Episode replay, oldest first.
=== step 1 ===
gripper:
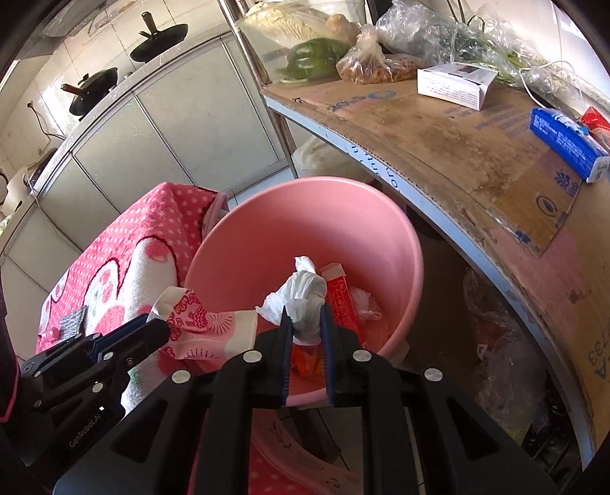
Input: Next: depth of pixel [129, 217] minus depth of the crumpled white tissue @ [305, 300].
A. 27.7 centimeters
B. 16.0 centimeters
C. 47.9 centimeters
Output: B. 16.0 centimeters
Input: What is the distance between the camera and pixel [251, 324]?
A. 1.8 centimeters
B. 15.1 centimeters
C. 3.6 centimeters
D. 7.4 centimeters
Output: B. 15.1 centimeters
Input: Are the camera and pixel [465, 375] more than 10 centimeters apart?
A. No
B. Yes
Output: B. Yes
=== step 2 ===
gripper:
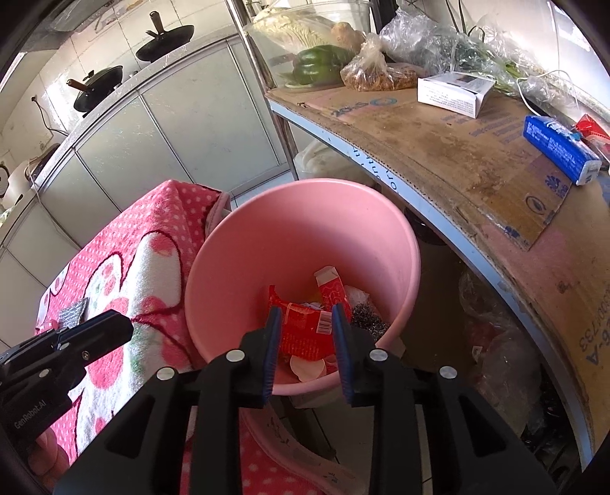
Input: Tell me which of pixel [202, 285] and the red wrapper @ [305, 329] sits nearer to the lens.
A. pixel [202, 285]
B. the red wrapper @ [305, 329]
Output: A. pixel [202, 285]
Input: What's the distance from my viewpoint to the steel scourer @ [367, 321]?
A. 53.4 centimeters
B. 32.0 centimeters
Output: B. 32.0 centimeters
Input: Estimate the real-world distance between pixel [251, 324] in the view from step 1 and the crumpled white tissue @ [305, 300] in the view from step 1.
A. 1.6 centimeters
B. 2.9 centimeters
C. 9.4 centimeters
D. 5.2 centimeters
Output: D. 5.2 centimeters
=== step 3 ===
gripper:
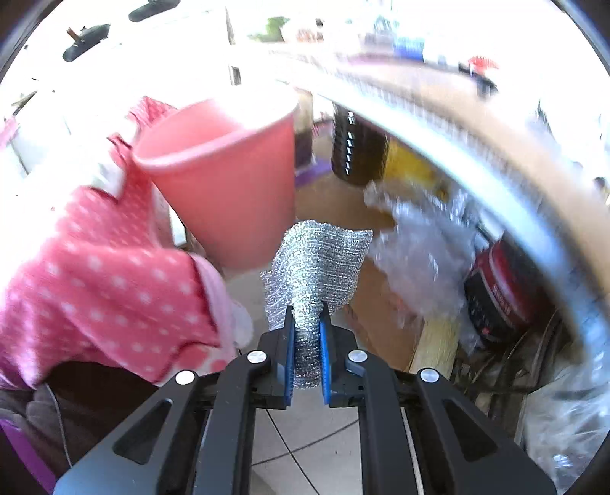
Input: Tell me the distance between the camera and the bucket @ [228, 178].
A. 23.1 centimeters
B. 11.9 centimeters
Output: A. 23.1 centimeters
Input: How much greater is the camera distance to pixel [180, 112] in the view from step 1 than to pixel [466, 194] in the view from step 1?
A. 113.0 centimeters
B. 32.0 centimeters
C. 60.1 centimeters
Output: C. 60.1 centimeters
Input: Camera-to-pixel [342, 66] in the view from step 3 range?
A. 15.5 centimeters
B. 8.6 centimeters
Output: A. 15.5 centimeters
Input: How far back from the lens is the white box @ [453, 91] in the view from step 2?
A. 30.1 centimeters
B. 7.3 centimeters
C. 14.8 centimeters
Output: C. 14.8 centimeters
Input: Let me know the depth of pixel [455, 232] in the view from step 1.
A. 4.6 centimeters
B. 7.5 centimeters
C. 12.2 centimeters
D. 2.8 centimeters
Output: C. 12.2 centimeters
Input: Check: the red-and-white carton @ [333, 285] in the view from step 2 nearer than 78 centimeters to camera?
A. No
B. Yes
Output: B. Yes
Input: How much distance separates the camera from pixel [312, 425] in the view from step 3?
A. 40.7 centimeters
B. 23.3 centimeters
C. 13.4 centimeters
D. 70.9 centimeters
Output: A. 40.7 centimeters
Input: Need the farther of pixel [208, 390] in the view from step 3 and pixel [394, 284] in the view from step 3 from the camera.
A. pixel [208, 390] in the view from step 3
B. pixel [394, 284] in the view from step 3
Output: B. pixel [394, 284] in the view from step 3
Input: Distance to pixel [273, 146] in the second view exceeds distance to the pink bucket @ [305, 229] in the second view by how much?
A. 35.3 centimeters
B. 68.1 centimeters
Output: B. 68.1 centimeters
